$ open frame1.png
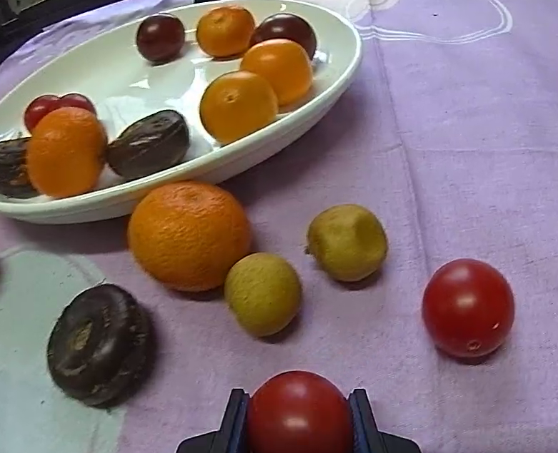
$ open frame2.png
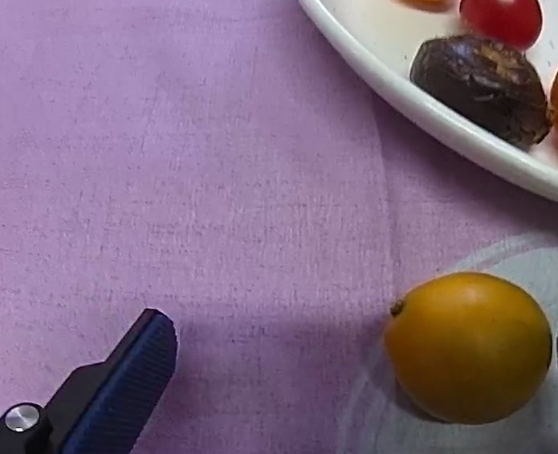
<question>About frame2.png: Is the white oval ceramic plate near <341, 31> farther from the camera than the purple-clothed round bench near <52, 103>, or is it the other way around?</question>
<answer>The purple-clothed round bench.</answer>
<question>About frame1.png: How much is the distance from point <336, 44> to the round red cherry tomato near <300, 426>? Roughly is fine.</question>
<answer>23 centimetres.</answer>
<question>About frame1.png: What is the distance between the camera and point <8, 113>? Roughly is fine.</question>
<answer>27 centimetres.</answer>
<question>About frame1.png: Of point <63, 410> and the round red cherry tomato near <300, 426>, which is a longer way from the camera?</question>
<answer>Point <63, 410>.</answer>
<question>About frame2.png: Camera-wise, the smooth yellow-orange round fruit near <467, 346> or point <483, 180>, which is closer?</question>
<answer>The smooth yellow-orange round fruit near <467, 346>.</answer>
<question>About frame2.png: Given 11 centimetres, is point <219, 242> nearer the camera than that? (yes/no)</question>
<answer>No.</answer>
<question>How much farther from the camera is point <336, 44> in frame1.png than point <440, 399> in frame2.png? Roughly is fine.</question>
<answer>15 centimetres.</answer>
